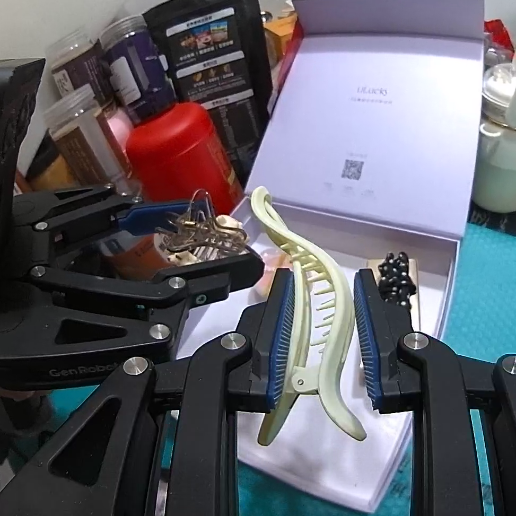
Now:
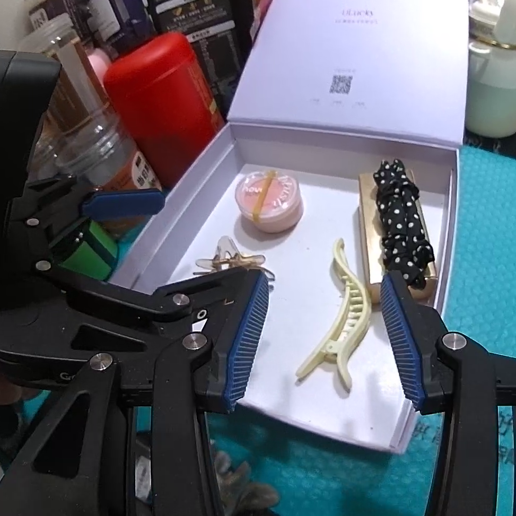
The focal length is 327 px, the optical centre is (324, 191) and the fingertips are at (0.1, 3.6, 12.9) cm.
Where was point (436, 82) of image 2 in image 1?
[443, 171]
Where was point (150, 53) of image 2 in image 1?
[171, 127]
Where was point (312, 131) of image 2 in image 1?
[323, 215]
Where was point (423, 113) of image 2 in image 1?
[429, 203]
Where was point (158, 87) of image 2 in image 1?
[178, 162]
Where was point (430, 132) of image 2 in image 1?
[434, 224]
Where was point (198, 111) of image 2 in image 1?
[217, 183]
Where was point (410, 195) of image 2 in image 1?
[406, 293]
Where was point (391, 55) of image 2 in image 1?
[402, 140]
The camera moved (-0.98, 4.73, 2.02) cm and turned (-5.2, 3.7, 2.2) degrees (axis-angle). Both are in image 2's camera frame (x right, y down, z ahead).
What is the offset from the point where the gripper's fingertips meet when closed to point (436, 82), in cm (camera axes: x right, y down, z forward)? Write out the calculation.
In image 1: (443, 171)
Lens distortion: too large to triangulate
Depth ≈ 25.9 cm
Right of the camera ≈ 9.7 cm
Down from the camera ≈ -9.4 cm
Offset = (right, down, depth) - fingertips = (9.7, -9.4, 25.9) - (0.1, 3.6, 12.9) = (9.6, -13.0, 13.0) cm
Would closing now pinch that exact spot? no
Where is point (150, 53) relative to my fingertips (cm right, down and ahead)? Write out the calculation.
In image 1: (171, 127)
Lens distortion: too large to triangulate
Depth ≈ 25.2 cm
Right of the camera ≈ -16.0 cm
Down from the camera ≈ -12.8 cm
Offset = (right, down, depth) - fingertips = (-16.0, -12.8, 25.2) - (0.1, 3.6, 12.9) = (-16.1, -16.4, 12.3) cm
Would closing now pinch that exact spot? no
